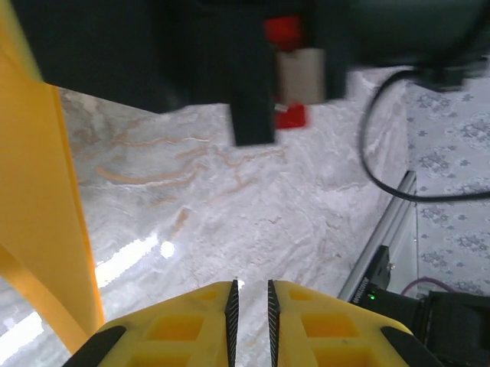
What's the lateral misalignment of the sheet @ column 46, row 191 relative to the jaws? left by 7.2cm
how far till the fingertips are even with the sheet @ column 46, row 191 approx. 2.2cm
